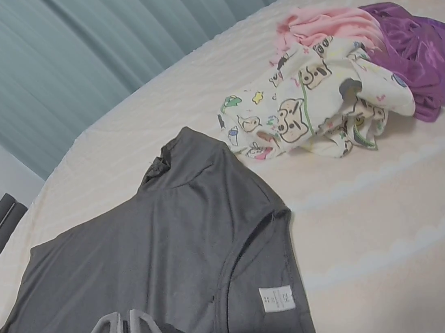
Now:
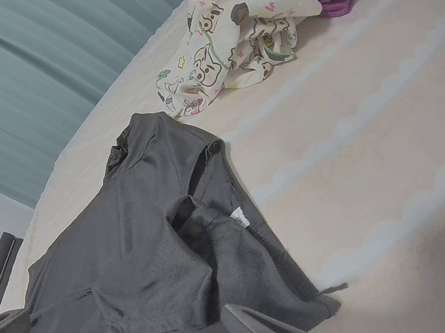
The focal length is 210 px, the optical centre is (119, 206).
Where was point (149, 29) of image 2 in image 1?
[207, 33]
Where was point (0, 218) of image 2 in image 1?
[6, 179]
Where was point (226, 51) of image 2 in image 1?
[320, 117]
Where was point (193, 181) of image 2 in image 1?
[249, 240]
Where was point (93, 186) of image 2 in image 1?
[123, 189]
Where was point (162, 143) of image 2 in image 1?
[218, 178]
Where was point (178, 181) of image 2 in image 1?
[231, 233]
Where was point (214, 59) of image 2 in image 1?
[304, 119]
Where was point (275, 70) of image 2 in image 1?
[353, 151]
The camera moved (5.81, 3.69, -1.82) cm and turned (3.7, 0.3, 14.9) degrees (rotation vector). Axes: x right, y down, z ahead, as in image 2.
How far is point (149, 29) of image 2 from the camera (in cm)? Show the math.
In image 1: (207, 33)
Lens distortion: too large to triangulate
Depth by eye: about 113.5 cm
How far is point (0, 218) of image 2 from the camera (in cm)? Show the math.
In image 1: (6, 179)
Lens distortion: too large to triangulate
Depth by eye: about 234.1 cm
